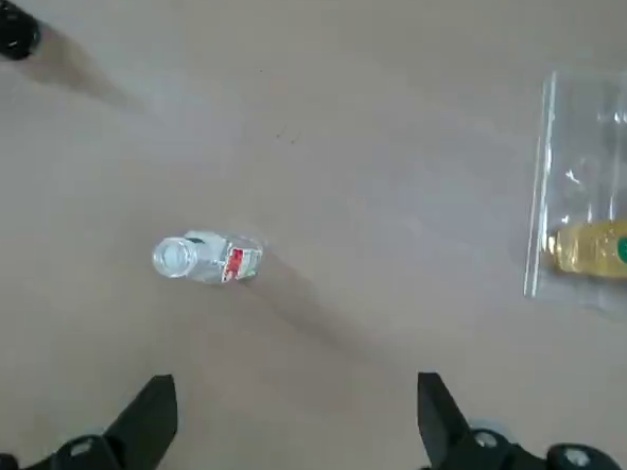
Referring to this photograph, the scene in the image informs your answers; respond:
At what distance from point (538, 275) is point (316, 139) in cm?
35.1

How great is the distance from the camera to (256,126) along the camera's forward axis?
61.5 centimetres

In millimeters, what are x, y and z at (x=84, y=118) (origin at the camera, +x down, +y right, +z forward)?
(-192, -377, 678)

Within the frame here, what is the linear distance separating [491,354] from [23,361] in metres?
0.720

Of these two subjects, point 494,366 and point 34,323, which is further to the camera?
point 34,323

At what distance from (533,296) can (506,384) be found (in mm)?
119

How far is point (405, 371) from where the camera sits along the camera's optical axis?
21.69 inches

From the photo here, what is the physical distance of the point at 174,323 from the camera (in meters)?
0.625

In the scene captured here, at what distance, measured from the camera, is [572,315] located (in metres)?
0.510

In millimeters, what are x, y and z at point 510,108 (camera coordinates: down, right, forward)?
(-169, 264, 540)

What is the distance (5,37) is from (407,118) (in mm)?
649

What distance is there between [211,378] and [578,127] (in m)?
0.612

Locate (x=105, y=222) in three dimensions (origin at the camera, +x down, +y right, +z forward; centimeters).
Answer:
(-2.0, -33.1, 65.9)

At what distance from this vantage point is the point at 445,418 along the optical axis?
0.107 m

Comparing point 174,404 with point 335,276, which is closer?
point 174,404

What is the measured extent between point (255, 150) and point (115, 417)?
1.519 feet

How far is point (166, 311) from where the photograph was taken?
2.064 feet

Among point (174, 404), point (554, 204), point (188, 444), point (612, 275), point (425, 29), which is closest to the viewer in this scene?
point (174, 404)

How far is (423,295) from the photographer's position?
1.809ft

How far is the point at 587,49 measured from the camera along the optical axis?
1.715ft

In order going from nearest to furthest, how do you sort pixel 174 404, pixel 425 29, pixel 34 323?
pixel 174 404 → pixel 425 29 → pixel 34 323

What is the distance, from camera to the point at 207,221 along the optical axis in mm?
623

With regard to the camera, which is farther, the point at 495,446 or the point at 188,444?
the point at 188,444
